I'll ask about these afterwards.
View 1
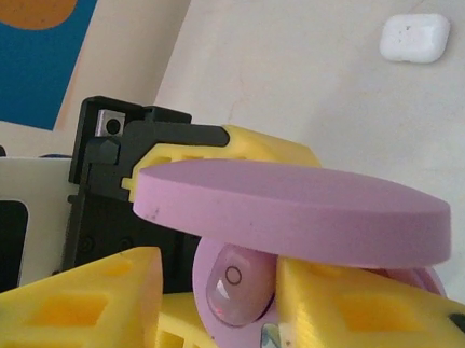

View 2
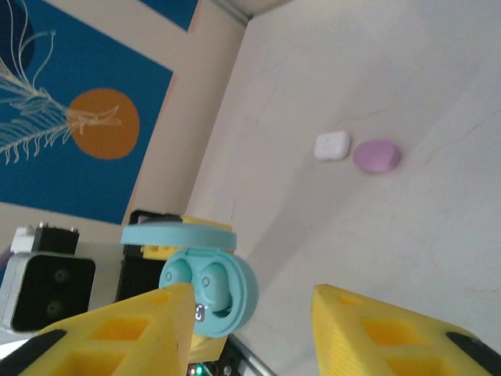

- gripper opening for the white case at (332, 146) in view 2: 54mm
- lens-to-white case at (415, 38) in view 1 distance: 376mm
